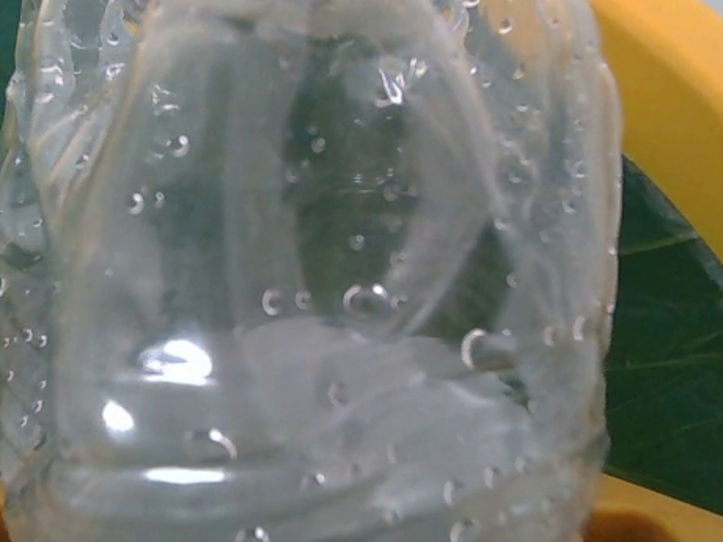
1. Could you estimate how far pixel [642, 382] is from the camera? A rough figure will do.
12 cm
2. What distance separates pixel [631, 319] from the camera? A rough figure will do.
11 cm
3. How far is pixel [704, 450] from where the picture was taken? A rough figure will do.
11 cm
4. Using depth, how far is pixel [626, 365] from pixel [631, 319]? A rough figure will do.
1 cm
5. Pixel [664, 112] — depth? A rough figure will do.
9 cm
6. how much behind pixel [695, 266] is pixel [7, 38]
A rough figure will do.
2 cm
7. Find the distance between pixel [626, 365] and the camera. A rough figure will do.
12 cm
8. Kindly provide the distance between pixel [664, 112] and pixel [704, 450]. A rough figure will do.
6 cm
